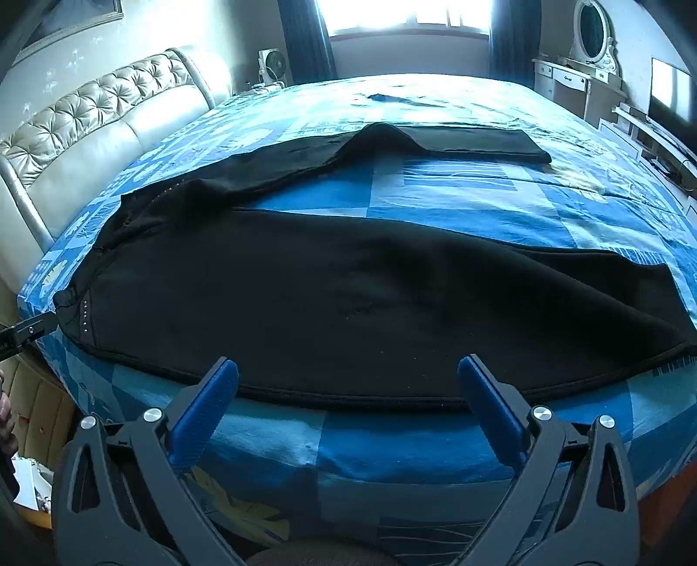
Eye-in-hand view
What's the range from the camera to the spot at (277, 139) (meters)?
Approximately 0.656 meters.
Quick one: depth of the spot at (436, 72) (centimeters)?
Around 220.4 centimeters.
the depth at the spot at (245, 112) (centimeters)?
107.7 centimeters, roughly.
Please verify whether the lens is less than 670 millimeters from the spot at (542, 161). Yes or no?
yes
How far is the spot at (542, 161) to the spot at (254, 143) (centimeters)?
I'd say 72.2 centimeters.
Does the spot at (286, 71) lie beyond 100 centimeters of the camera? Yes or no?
yes
